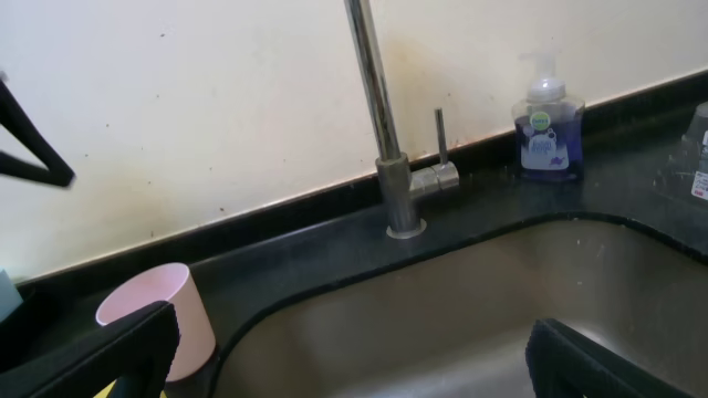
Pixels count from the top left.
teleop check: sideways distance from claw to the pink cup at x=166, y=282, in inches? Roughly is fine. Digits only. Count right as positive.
-7
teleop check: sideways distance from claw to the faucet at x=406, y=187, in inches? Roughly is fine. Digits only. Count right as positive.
2
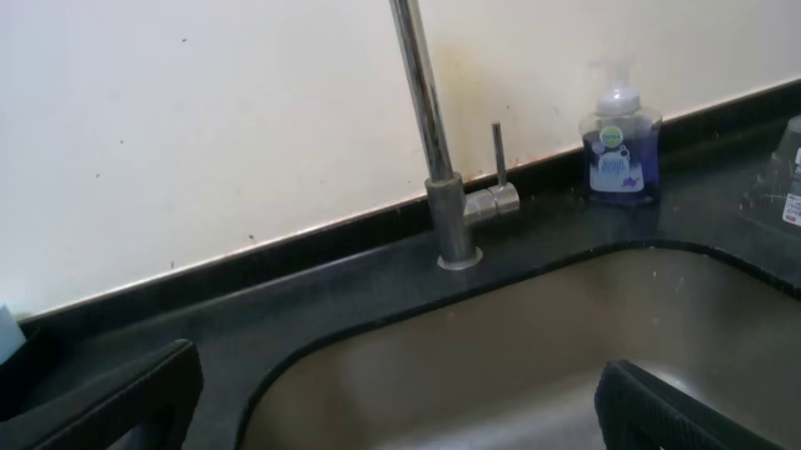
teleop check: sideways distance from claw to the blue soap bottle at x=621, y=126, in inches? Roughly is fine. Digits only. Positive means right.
9
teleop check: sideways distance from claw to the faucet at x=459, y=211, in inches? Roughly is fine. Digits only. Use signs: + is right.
2
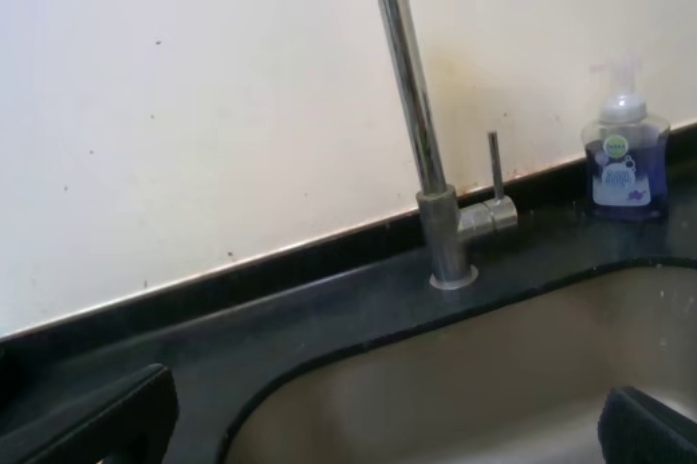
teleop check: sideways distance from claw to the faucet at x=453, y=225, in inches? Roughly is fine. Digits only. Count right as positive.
2
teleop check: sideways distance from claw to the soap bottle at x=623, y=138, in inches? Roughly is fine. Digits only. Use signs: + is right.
9
